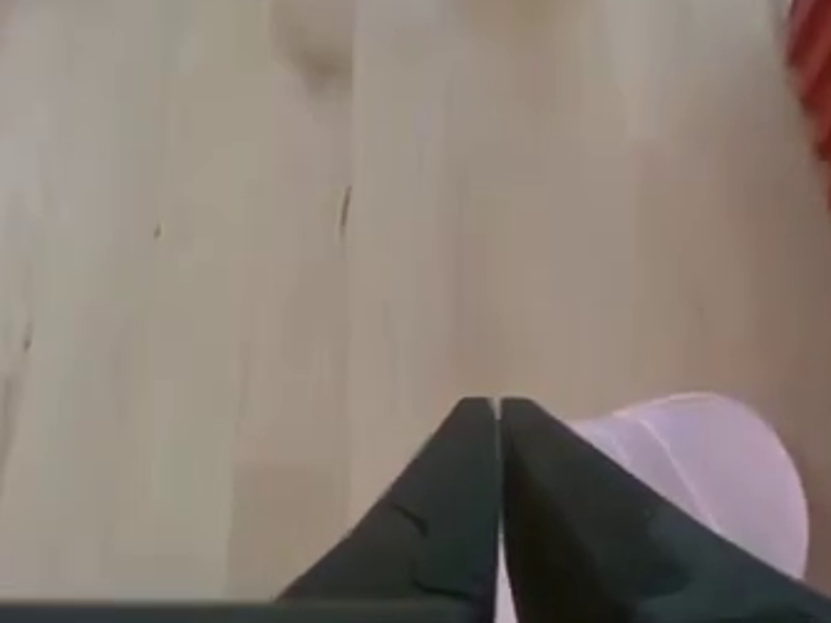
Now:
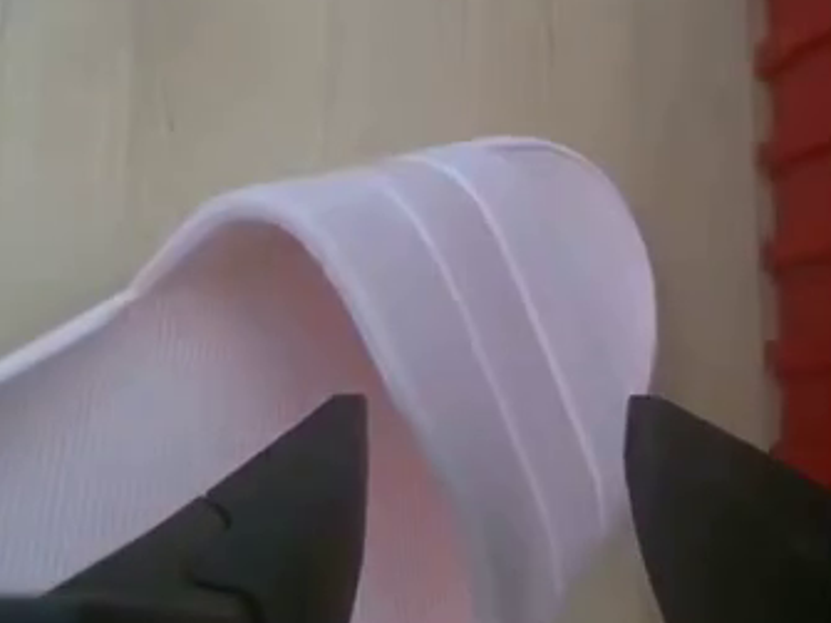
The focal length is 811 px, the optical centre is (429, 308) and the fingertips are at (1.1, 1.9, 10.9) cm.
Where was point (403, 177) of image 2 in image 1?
[612, 426]
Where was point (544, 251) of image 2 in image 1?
[698, 459]
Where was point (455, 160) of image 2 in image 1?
[643, 414]
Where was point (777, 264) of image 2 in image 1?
out of view
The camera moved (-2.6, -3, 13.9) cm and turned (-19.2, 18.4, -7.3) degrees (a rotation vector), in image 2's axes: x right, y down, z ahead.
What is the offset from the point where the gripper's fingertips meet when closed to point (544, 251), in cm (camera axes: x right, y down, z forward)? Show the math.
In image 1: (698, 459)
Lens distortion: small
With the camera's turn undone = (698, 459) rotated by (19.2, -18.4, 7.3) degrees = (423, 197)
Shift in x = 423 − 544 = -121 px
Pixels from centre = 423 − 429 = -6 px
Depth = (focal length × move right − pixels from centre × move ahead) / shift = (811 × (-2.6) − (-6) × 13.9) / (-121) = (-2108.6 − (-83.4)) / (-121) = -2025.2 / (-121) = 16.7 cm
Right of the camera = (x − centre x) × depth / focal length = (544 − 429) × 16.7 / 811 = 2.4 cm
Down from the camera = (y − centre y) × depth / focal length = (251 − 308) × 16.7 / 811 = -1.2 cm
Offset = (right, down, depth) − fingertips = (2.4, -1.2, 16.7) − (1.1, 1.9, 10.9) = (1.3, -3.1, 5.8) cm
Between the fingers? no
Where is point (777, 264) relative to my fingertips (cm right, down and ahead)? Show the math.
In image 1: out of view, so can't triangulate
Estimated depth ≈ 25.1 cm
Right of the camera = (x − centre x) × depth / focal length = (777 − 429) × 25.1 / 811 = 10.8 cm
Down from the camera = (y − centre y) × depth / focal length = (264 − 308) × 25.1 / 811 = -1.4 cm
Offset = (right, down, depth) − fingertips = (10.8, -1.4, 25.1) − (1.1, 1.9, 10.9) = (9.7, -3.3, 14.2) cm
Between the fingers? no
